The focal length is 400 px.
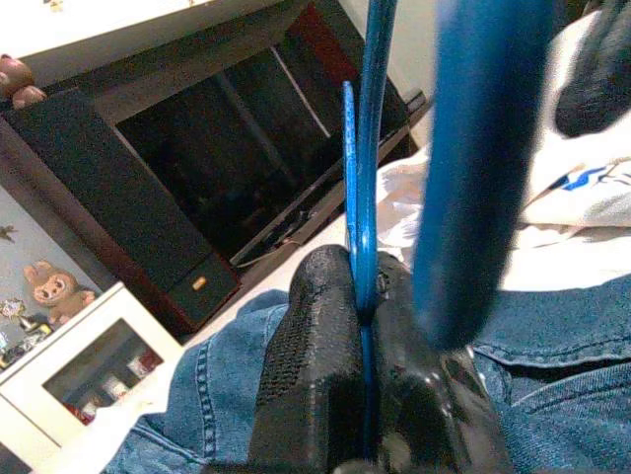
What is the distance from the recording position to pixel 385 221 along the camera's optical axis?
0.33 meters

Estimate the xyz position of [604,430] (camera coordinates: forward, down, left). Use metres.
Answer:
(0.119, 0.057, -0.084)

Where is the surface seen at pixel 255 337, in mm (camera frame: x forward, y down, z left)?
(244, 61, 39)

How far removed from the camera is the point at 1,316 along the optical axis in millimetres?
1283

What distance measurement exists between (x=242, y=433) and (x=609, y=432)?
0.535 ft

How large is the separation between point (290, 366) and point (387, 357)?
0.61 inches

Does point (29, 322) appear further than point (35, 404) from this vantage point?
Yes

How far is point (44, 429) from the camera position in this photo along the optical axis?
3.344 feet

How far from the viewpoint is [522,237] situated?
28.8 centimetres

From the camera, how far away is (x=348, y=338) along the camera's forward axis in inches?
2.56

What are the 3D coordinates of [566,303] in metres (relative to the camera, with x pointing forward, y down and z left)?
(0.204, 0.034, -0.125)

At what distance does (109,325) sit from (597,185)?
4.020 feet

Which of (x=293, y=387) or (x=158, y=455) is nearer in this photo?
(x=293, y=387)

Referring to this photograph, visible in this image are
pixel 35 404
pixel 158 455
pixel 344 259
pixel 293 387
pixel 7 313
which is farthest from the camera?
pixel 7 313

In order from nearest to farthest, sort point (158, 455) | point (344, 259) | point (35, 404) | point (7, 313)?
point (344, 259) < point (158, 455) < point (35, 404) < point (7, 313)

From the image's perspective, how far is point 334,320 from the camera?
6.7 centimetres

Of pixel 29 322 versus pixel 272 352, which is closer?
pixel 272 352

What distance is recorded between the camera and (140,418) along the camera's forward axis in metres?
0.26

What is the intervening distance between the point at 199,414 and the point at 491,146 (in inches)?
9.08

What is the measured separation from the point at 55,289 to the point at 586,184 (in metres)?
1.53

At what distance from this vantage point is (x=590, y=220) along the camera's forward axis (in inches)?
9.82

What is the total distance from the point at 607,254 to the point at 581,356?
0.09 m

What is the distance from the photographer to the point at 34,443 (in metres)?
1.00
